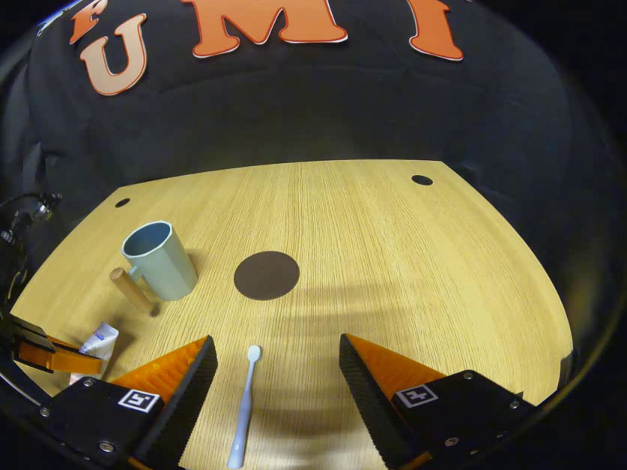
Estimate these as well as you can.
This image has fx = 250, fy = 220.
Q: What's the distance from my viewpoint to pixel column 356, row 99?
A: 473 millimetres
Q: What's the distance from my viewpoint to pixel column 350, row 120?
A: 521 millimetres
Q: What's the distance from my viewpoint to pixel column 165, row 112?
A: 483 millimetres
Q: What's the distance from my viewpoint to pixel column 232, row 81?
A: 435 millimetres
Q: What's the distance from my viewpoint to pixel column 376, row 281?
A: 291 millimetres
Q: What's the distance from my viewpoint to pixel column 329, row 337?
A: 232 millimetres
